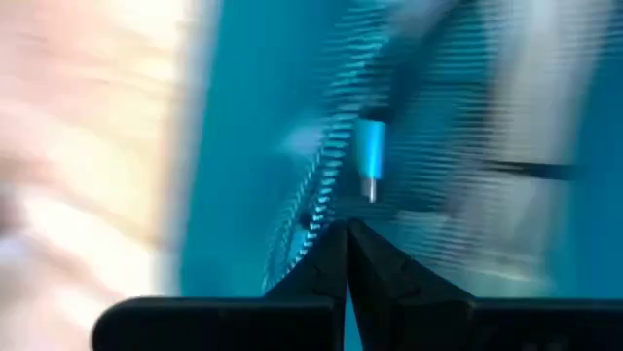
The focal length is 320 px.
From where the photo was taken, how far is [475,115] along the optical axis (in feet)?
0.37

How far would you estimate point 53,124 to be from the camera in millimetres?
195

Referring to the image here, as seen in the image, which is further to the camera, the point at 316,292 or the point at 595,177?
the point at 595,177

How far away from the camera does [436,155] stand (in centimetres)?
12.0

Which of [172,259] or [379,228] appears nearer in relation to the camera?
[379,228]

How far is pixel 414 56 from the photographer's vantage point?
0.12 meters

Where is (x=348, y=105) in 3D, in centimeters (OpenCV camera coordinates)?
(1.5, -2.9, 12.9)

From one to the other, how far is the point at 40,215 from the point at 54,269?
39 millimetres

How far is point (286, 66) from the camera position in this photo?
13.7 cm

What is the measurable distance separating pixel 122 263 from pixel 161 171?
71 millimetres

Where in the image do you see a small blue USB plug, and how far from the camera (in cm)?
[370, 161], 12.7 cm

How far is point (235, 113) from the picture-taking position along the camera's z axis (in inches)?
5.93

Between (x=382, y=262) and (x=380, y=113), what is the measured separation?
0.07 metres

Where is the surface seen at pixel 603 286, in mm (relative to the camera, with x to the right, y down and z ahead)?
(101, 38, 108)

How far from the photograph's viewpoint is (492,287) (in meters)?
0.12

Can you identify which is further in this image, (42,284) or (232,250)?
(42,284)

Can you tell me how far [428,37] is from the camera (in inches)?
4.45

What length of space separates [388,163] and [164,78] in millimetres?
120
